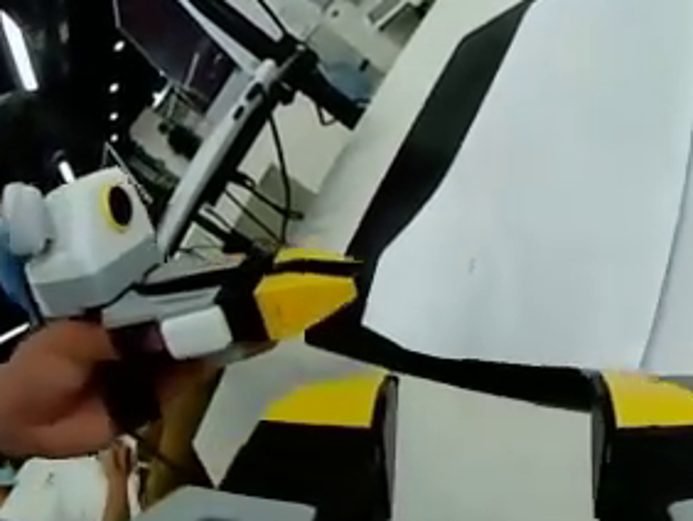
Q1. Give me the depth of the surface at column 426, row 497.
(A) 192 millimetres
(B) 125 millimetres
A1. A

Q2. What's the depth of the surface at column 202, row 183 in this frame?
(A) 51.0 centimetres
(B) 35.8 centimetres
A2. A

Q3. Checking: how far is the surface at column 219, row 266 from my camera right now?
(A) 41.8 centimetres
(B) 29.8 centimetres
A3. B

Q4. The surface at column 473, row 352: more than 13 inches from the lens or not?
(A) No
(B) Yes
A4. A

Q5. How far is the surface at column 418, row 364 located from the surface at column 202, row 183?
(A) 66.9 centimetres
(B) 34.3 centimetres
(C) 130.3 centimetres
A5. B

